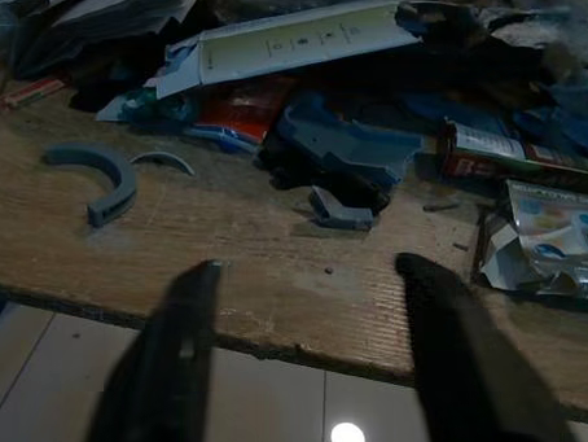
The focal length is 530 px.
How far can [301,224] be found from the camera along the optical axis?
25.0 centimetres

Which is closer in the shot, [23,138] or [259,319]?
[259,319]

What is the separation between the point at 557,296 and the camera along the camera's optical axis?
237 millimetres

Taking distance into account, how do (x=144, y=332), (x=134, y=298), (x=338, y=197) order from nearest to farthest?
1. (x=144, y=332)
2. (x=134, y=298)
3. (x=338, y=197)

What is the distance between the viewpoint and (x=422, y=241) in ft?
0.833

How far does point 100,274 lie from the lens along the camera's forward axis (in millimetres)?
206

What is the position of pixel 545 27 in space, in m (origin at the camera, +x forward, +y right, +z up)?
(0.311, 0.148, 0.114)

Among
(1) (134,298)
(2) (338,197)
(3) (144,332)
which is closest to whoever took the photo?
(3) (144,332)

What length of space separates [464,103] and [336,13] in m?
0.109

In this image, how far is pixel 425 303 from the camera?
0.095 m

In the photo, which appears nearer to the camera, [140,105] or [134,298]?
[134,298]

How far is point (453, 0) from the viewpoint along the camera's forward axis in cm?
34.3

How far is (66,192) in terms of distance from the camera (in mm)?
242

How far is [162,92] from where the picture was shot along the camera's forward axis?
26.8 cm

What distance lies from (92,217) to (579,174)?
0.242 metres

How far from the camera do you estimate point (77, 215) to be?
0.755 ft

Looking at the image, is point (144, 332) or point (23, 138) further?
point (23, 138)

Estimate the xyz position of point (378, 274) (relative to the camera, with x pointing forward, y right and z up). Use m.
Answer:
(0.231, 0.036, -0.023)

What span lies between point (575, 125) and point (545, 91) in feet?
0.096

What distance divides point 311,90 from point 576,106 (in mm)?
163

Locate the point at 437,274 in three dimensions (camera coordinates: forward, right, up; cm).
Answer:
(10.0, 2.7, -1.0)

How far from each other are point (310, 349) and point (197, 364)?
11.8 cm

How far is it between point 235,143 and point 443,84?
0.137m
